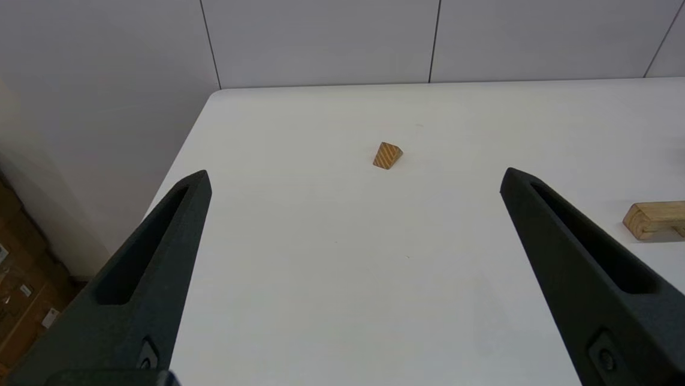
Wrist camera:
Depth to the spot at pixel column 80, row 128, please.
Close to 790 mm.

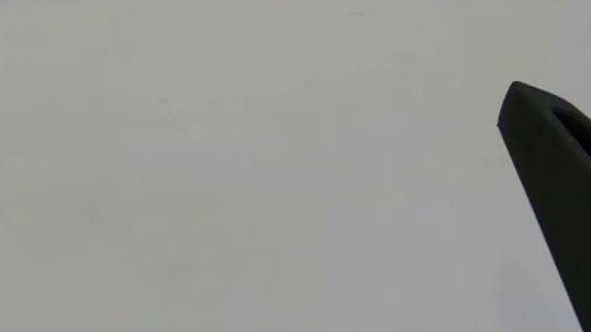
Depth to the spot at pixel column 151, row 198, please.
Close to 463 mm.

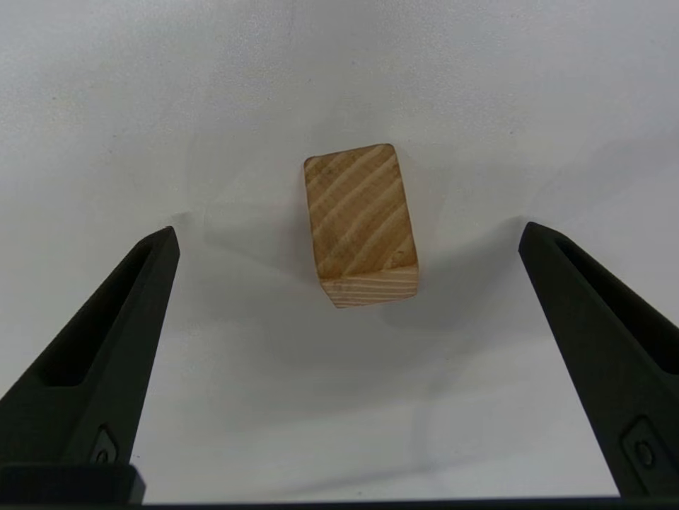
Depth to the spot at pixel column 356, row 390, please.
Close to 160 mm.

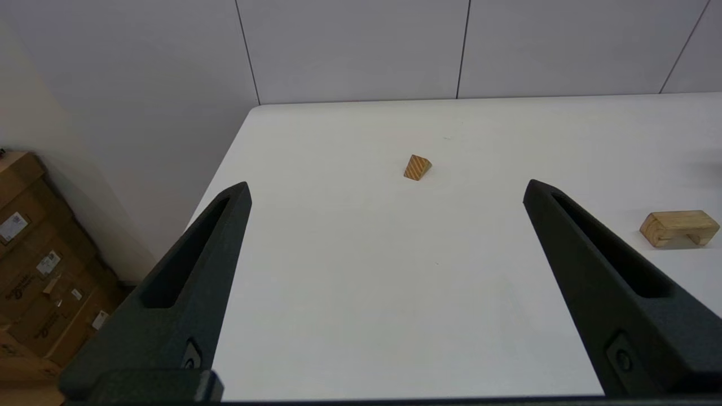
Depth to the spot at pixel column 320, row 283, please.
Close to 396 mm.

